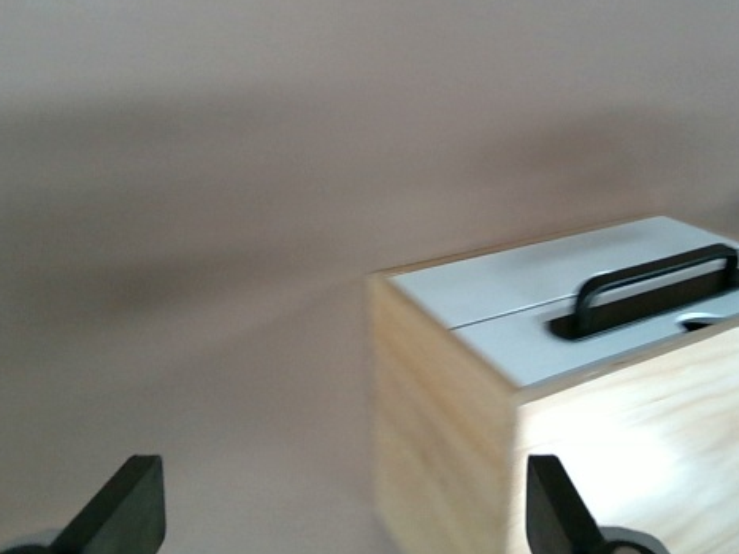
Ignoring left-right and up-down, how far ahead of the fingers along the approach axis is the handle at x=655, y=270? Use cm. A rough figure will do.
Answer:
About 27 cm.
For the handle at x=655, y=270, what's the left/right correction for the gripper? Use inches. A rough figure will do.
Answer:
8 in to the right.
